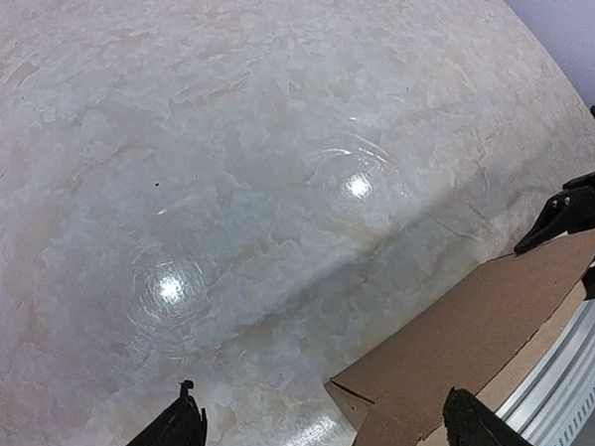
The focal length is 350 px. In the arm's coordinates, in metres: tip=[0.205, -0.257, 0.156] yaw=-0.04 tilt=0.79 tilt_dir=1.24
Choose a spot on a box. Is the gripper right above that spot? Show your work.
Box: at (482, 337)
Going straight down, the gripper lands at: (262, 373)
Error right in the image ≈ 0.104 m
Error up in the image ≈ 0.018 m
Image right, in the arm's axes = (cos(yaw), sin(yaw)) = (cos(-0.04), sin(-0.04)) = (0.999, -0.040)
Image up, in the arm's axes = (-sin(yaw), cos(yaw)) = (0.040, 0.999)
Move = error right × image right + error up × image up = 0.104 × (0.999, -0.040) + 0.018 × (0.040, 0.999) = (0.105, 0.014) m
Goal = tip + move = (0.205, -0.257) + (0.105, 0.014) = (0.310, -0.243) m
Distance to move = √(0.105² + 0.014²) = 0.106 m
Lined up (within 0.02 m)? 0.106 ≥ 0.02, so no
